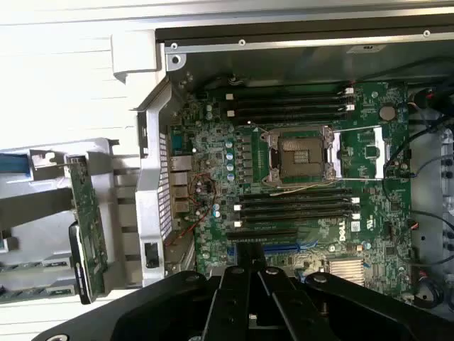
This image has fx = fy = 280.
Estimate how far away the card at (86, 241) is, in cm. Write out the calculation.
Physical span ≈ 16.7 cm
Opposite edges: (74, 156), (95, 298)
Apparent span = √((95 - 74)² + (298 - 156)²) = 144 px
Depth = focal length × physical span / apparent span = 280 × 16.7 / 144 = 32.5 cm
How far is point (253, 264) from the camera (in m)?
0.122
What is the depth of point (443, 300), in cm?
35.7
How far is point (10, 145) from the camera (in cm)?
37.5
